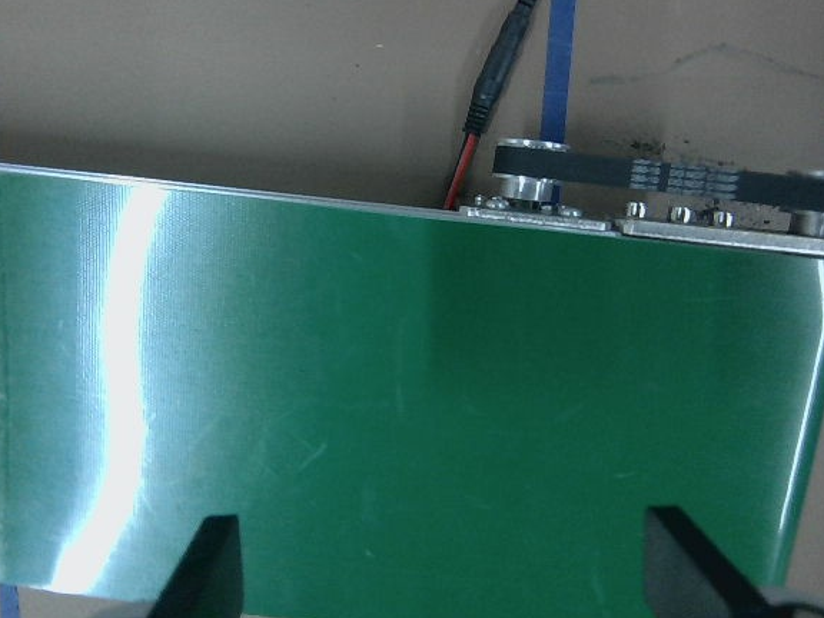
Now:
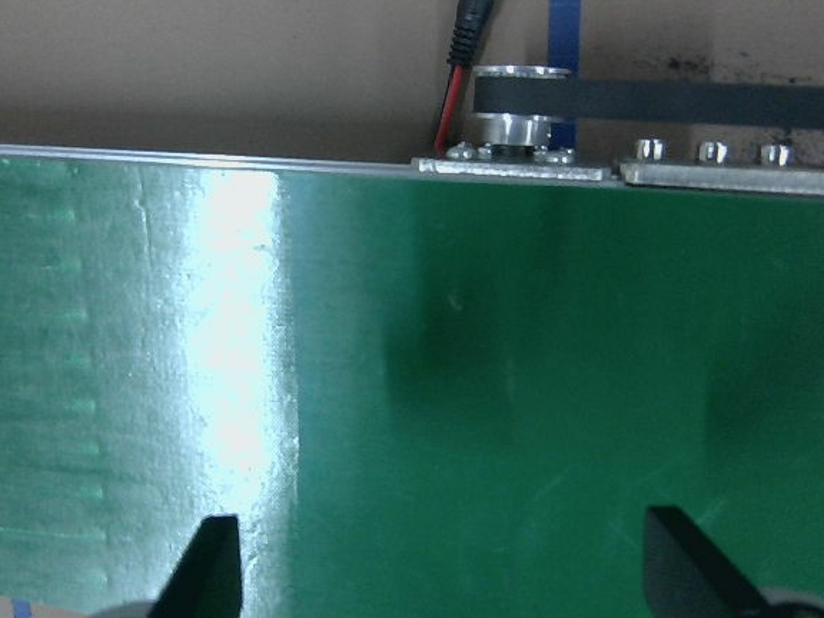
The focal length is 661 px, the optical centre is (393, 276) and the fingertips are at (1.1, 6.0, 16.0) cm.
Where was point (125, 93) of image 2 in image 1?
[170, 134]
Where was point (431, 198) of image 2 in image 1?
[472, 237]
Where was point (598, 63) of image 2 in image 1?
[577, 140]
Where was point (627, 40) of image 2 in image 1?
[601, 125]
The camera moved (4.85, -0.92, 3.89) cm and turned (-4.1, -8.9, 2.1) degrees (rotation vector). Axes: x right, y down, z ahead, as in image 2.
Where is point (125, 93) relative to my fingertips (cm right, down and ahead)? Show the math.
In image 1: (170, 134)
Lens distortion: small
With the camera's turn undone = (170, 134) rotated by (4.1, 8.9, -2.1) degrees = (271, 97)
Disparity in x = 271 - 125 = 146 px
Pixels from centre = 271 - 393 = -122 px
Depth = (focal length × move right - pixels from centre × move ahead) / disparity = (661 × 4.85 - (-122) × 3.89) / 146 = (3205.85 - (-474.58)) / 146 = 3680.43 / 146 = 25.2 cm
Right of the camera = (x - centre x) × depth / focal length = (125 - 393) × 25.2 / 661 = -10.2 cm
Down from the camera = (y - centre y) × depth / focal length = (93 - 276) × 25.2 / 661 = -7.0 cm
From the fingertips = (right, down, depth) - fingertips = (-10.2, -7.0, 25.2) - (1.1, 6.0, 16.0) = (-11.3, -13.0, 9.2) cm
Would the fingertips close on that exact spot? no
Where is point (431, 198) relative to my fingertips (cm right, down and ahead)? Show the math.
In image 1: (472, 237)
Lens distortion: small
With the camera's turn undone = (472, 237) rotated by (4.1, 8.9, -2.1) degrees = (578, 182)
Disparity in x = 578 - 431 = 147 px
Pixels from centre = 578 - 393 = 185 px
Depth = (focal length × move right - pixels from centre × move ahead) / disparity = (661 × 4.85 - 185 × 3.89) / 147 = (3205.85 - 719.65) / 147 = 2486.2 / 147 = 16.9 cm
Right of the camera = (x - centre x) × depth / focal length = (431 - 393) × 16.9 / 661 = 1.0 cm
Down from the camera = (y - centre y) × depth / focal length = (198 - 276) × 16.9 / 661 = -2.0 cm
From the fingertips = (right, down, depth) - fingertips = (1.0, -2.0, 16.9) - (1.1, 6.0, 16.0) = (-0.1, -8.0, 0.9) cm
Would the fingertips close on that exact spot? no
